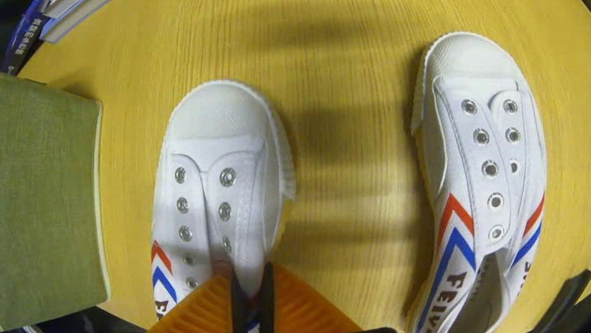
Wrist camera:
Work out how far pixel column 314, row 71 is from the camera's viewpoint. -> 7.3 inches
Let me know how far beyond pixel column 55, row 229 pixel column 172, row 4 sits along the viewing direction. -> 1.8 inches
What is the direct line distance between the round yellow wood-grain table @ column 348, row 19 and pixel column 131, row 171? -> 9.6 inches
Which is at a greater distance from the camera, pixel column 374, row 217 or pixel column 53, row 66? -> Pixel column 53, row 66
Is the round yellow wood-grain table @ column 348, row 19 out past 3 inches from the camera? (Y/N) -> Y
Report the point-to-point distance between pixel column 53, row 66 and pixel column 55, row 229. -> 12.4 inches
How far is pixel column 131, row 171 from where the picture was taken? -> 8.8 inches
